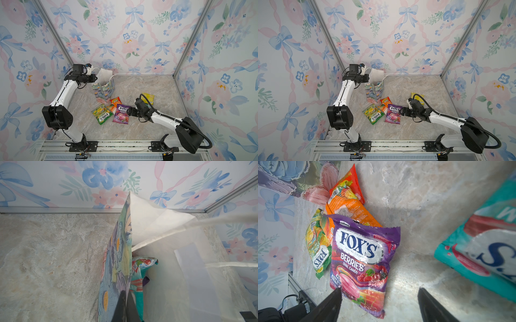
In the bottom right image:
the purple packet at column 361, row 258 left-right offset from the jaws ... left: 2.7 cm
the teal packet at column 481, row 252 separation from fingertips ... 10.0 cm
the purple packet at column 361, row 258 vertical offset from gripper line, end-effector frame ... up: 0.6 cm
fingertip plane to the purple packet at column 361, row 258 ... 4.8 cm
